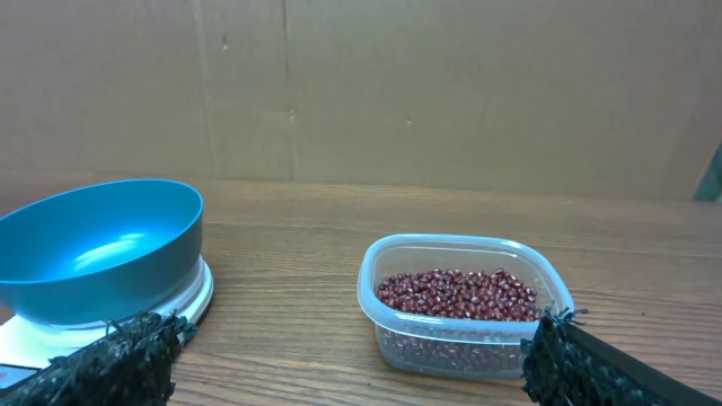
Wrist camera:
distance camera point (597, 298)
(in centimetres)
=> 37.2 cm
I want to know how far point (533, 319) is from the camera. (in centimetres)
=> 28.7 cm
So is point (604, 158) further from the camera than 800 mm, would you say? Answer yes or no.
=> No
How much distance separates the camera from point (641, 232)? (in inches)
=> 19.3 in
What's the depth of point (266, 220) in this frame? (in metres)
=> 0.520 m
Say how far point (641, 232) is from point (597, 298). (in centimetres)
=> 19.0 cm
